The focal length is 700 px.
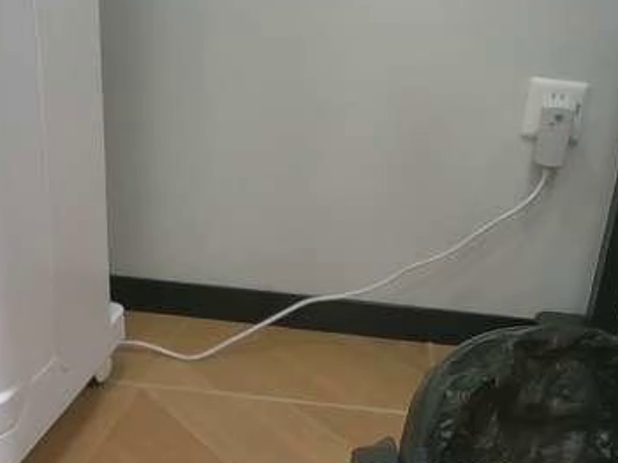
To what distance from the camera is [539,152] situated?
3.234 ft

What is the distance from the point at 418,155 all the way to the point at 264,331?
1.209ft

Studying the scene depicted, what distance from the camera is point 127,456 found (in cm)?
77.8

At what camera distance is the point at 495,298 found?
1081 mm

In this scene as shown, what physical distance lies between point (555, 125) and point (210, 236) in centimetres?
54.9

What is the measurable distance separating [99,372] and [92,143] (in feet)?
1.002

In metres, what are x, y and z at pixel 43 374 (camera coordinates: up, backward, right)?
(-0.143, -0.701, -0.262)

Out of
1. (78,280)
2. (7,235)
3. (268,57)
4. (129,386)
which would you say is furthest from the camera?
(268,57)

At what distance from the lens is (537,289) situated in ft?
3.502

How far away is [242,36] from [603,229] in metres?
0.607

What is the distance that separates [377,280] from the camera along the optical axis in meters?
1.101

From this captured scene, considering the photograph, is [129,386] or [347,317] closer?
[129,386]

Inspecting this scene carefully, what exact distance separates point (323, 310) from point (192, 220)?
249 millimetres

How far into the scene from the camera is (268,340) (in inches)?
42.61

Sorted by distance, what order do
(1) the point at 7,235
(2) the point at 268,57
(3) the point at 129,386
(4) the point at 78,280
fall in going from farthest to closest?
1. (2) the point at 268,57
2. (3) the point at 129,386
3. (4) the point at 78,280
4. (1) the point at 7,235

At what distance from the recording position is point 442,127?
1.020 meters

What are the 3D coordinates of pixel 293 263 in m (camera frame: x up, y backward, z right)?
(-0.052, -1.112, -0.022)

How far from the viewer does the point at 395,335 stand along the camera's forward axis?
1113mm

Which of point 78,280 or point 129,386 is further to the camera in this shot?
point 129,386

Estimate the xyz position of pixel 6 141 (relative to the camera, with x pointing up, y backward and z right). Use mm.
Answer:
(73, -610, -250)

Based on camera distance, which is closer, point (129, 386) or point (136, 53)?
point (129, 386)

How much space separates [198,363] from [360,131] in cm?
41.3

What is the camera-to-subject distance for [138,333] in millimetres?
1084
